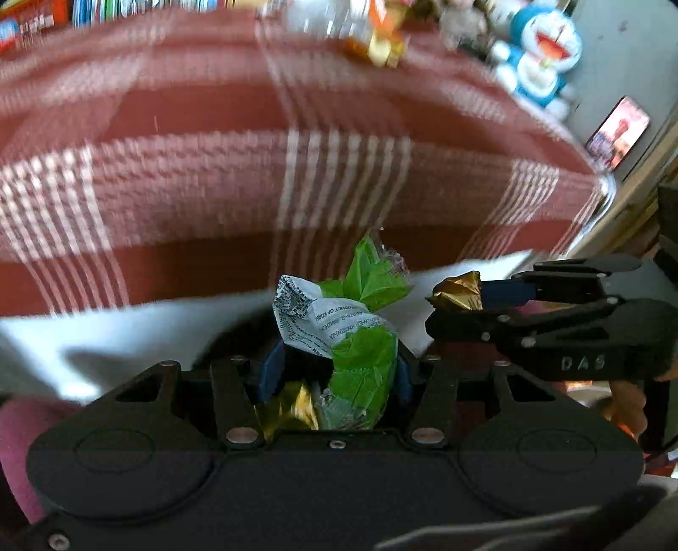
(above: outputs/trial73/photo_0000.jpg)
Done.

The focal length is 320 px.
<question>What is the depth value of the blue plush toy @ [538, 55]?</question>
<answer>43 cm</answer>
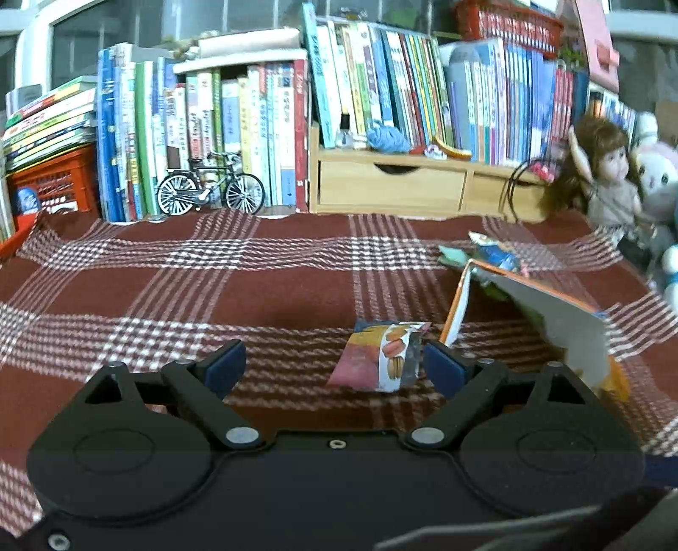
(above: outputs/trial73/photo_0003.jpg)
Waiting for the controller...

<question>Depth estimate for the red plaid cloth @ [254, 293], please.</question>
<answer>27 cm</answer>
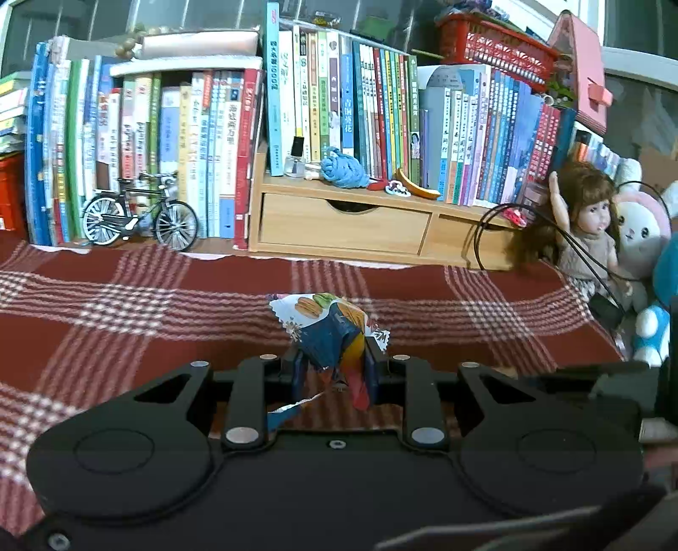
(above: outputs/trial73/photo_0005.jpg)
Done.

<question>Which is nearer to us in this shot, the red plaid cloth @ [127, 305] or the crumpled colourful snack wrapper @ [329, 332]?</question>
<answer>The crumpled colourful snack wrapper</answer>
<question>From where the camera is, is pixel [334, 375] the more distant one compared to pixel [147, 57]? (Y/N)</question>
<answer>N</answer>
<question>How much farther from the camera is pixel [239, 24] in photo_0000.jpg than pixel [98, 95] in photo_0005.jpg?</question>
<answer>6 cm</answer>
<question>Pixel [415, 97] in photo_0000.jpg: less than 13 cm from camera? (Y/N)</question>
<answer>N</answer>
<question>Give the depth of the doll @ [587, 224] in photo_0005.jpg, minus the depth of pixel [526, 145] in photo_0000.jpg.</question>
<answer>8 cm</answer>
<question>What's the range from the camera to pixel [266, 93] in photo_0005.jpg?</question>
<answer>36 cm</answer>
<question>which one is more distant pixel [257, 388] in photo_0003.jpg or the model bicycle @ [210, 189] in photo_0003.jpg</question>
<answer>The model bicycle @ [210, 189] in photo_0003.jpg</answer>
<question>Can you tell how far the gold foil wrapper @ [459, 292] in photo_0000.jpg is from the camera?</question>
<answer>18 cm</answer>
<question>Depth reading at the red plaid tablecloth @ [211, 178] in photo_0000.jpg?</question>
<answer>17 cm</answer>
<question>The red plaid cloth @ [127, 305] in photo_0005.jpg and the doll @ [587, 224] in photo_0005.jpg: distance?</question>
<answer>60 cm</answer>
